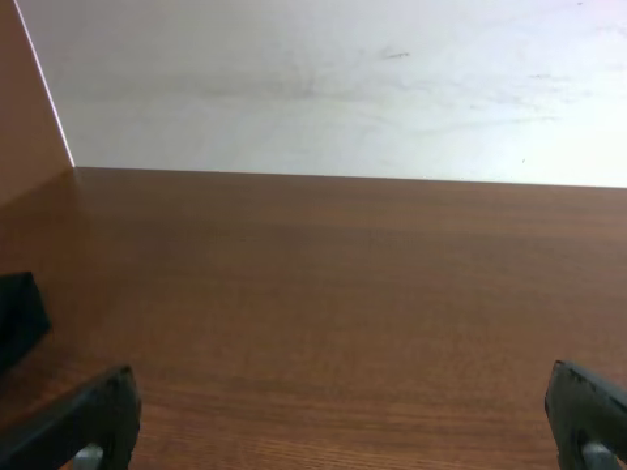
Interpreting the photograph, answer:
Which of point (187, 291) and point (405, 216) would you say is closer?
point (187, 291)

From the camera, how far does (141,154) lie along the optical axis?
0.676m

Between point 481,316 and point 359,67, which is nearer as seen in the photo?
point 481,316

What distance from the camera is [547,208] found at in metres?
0.514

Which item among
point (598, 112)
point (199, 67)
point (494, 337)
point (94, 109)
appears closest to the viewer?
point (494, 337)

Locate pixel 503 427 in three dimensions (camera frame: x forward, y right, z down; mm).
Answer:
(264, 123, 125)

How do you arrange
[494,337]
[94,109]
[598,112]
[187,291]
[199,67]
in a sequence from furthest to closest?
[94,109]
[199,67]
[598,112]
[187,291]
[494,337]

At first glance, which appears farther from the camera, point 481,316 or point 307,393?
point 481,316

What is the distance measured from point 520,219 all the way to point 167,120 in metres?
0.507

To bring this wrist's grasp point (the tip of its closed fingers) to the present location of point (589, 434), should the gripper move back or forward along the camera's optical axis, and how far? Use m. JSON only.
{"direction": "back", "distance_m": 0.019}

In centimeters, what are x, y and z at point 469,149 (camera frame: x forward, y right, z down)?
(57.1, 21.6, -11.8)

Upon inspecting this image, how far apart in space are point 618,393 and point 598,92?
0.565 metres

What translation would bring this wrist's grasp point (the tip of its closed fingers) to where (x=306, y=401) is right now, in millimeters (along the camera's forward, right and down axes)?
(199, -11, 81)

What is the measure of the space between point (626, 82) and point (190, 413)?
0.594 m

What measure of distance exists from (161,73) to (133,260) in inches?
11.31

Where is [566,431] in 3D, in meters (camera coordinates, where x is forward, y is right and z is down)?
(0.083, 0.053, 0.041)

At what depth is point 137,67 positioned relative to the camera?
0.606 m

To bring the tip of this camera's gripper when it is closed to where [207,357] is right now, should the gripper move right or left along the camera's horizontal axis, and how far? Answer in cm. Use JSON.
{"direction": "left", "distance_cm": 8.9}

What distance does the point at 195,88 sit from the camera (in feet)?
1.986

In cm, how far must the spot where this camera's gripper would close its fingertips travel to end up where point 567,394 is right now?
4.7

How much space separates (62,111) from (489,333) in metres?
0.669

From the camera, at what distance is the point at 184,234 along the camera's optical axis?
1.663 ft

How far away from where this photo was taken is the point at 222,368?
0.326 m

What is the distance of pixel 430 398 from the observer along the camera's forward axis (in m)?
0.288

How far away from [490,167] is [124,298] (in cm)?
48.2

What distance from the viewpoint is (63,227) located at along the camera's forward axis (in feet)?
1.759

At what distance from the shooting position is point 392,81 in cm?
54.7
